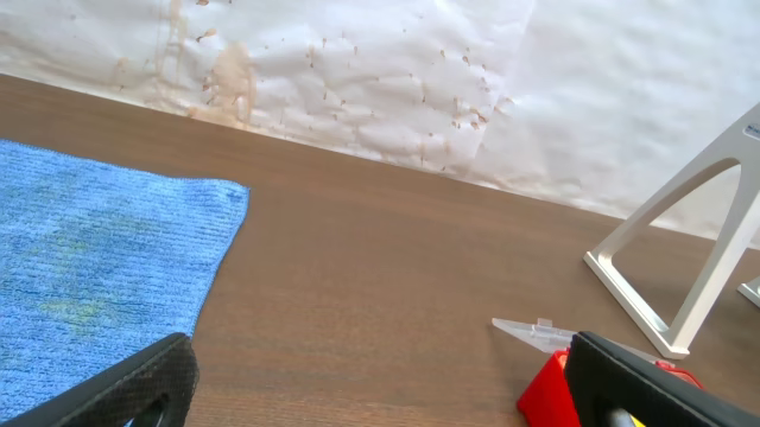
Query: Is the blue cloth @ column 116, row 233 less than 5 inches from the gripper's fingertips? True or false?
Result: false
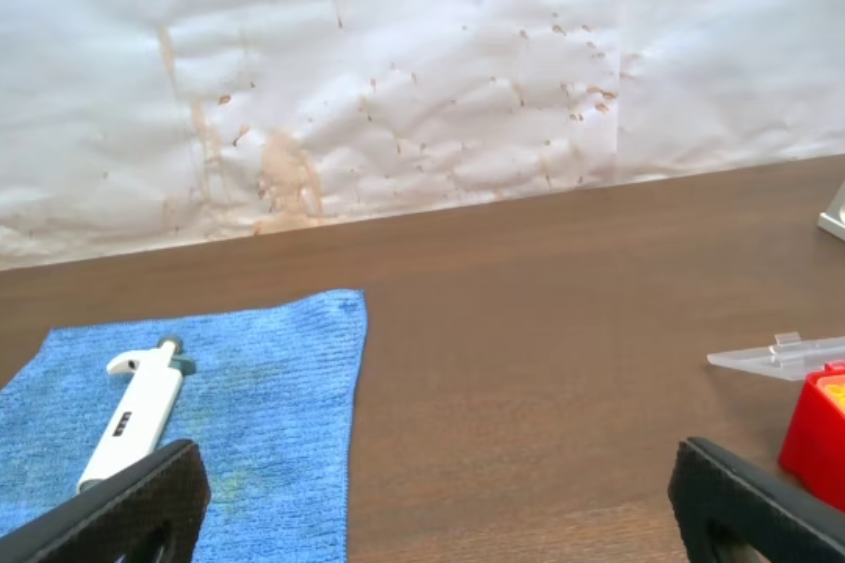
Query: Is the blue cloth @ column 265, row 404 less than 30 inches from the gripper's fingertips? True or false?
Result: true
